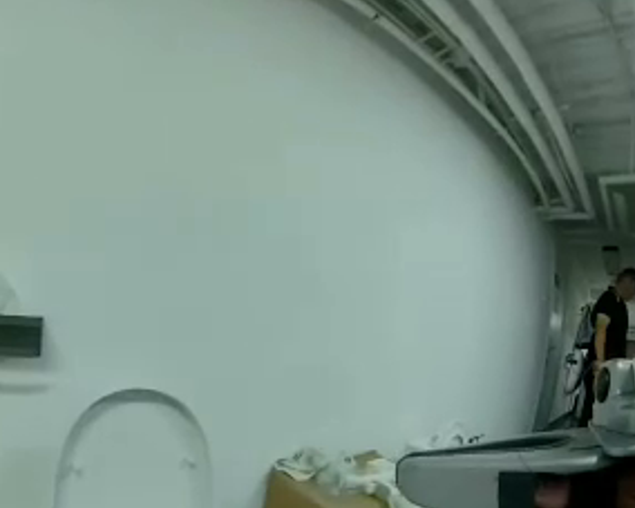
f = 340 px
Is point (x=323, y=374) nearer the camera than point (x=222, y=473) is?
nope
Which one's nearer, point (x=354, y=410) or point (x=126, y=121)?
For point (x=354, y=410) versus point (x=126, y=121), closer to the camera is point (x=126, y=121).
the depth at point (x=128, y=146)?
Looking through the camera, point (x=128, y=146) is about 0.772 meters away.
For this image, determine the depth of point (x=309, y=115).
The depth at point (x=309, y=115) is 1.231 meters.
